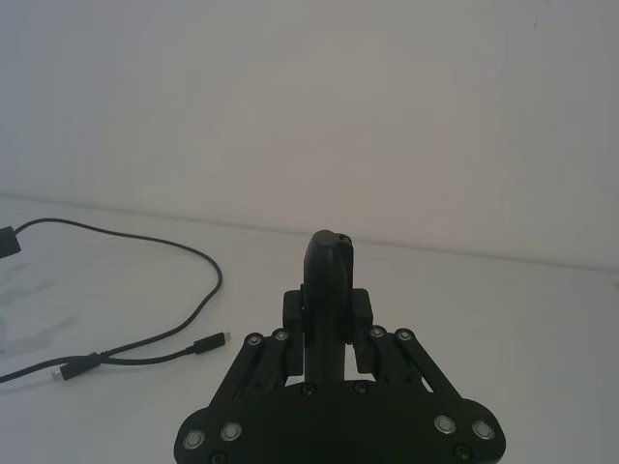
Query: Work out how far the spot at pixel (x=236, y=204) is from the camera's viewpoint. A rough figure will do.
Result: roughly 58 centimeters
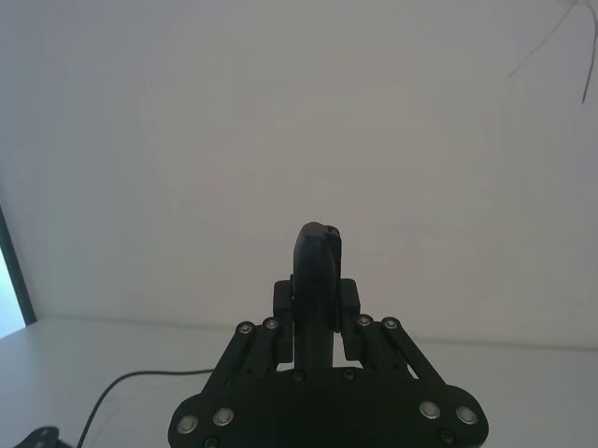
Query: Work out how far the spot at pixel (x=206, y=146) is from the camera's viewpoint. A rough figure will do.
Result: roughly 54 centimeters
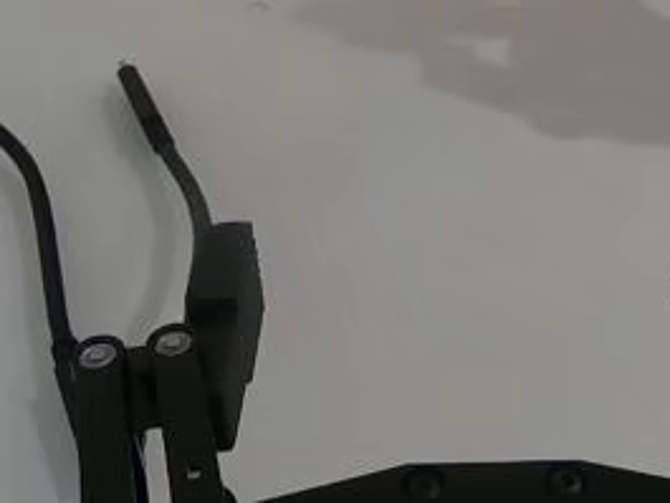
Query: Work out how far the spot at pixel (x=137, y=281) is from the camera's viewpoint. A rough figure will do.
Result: roughly 27 centimeters
